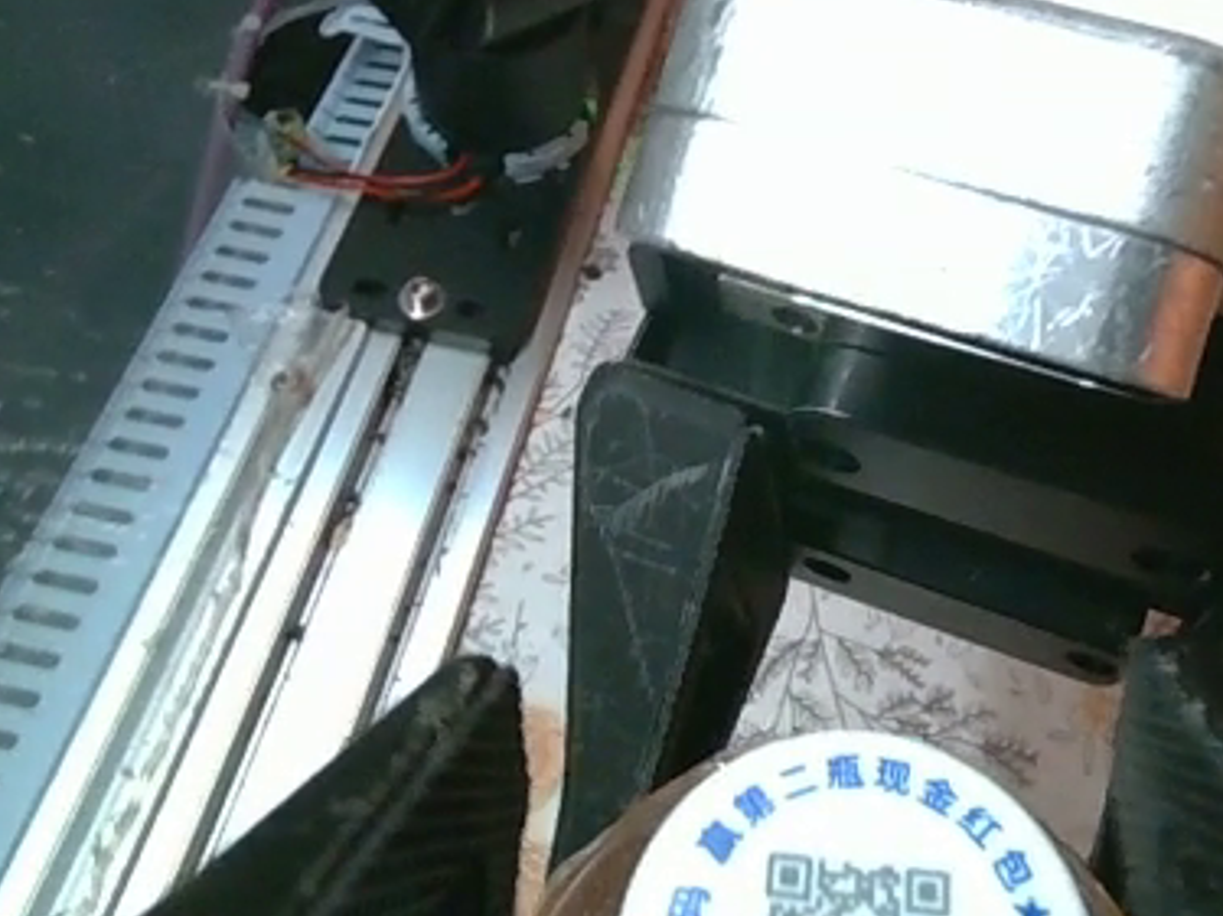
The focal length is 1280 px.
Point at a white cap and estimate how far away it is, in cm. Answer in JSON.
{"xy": [846, 888], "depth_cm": 7.3}
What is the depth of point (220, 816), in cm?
33.4
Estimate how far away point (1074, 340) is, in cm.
8.0
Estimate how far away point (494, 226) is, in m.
0.447
